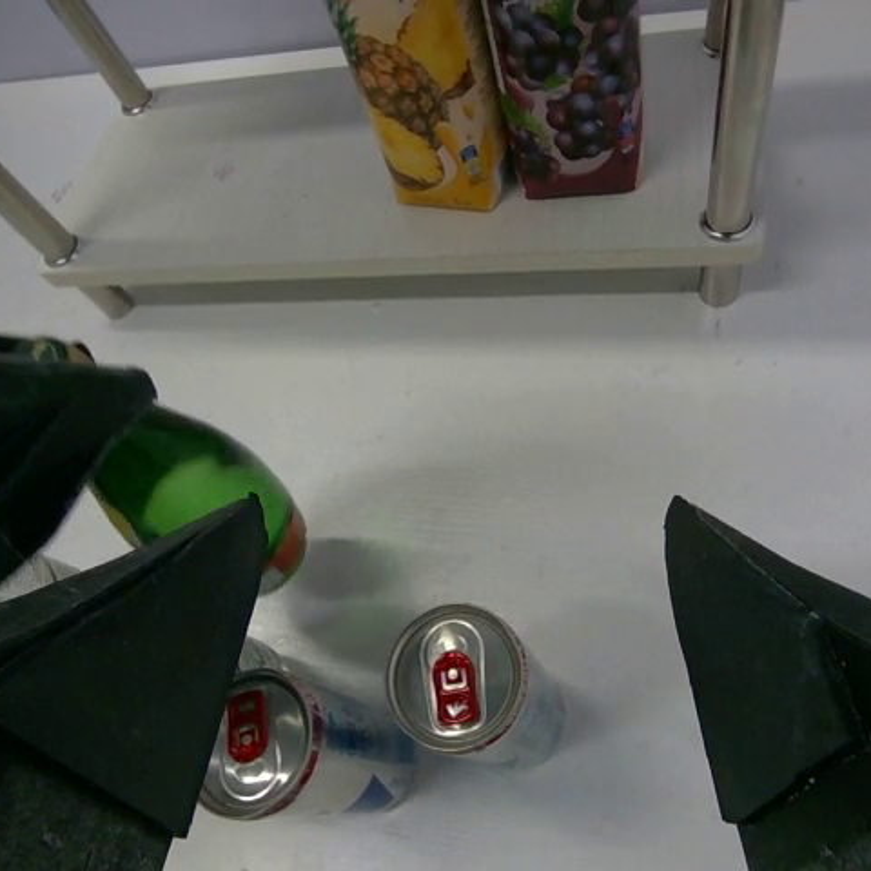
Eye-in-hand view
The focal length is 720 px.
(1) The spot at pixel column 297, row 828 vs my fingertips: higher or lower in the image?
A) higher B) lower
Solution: B) lower
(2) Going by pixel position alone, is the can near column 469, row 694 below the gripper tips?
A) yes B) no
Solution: A) yes
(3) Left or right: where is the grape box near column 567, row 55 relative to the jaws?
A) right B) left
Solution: A) right
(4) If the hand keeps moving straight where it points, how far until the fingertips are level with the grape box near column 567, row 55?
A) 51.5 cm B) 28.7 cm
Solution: B) 28.7 cm
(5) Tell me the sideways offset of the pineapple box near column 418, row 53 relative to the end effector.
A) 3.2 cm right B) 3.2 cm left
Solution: B) 3.2 cm left
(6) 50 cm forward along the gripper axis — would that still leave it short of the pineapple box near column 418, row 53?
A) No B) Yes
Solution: A) No
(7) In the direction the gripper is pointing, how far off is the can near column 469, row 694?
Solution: 0.9 cm
